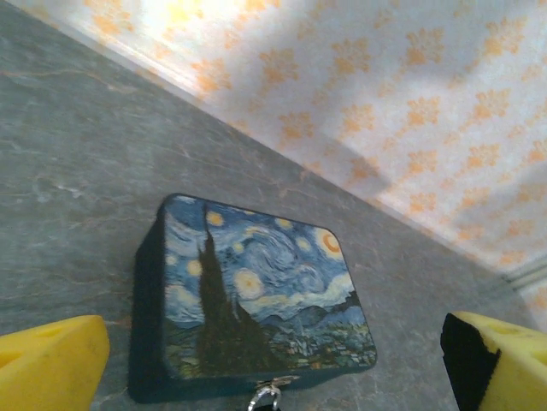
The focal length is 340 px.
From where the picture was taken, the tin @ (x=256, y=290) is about twenty-four centimetres away.
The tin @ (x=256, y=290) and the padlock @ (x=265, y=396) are eight centimetres apart.
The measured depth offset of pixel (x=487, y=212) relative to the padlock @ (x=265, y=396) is thirty-nine centimetres.
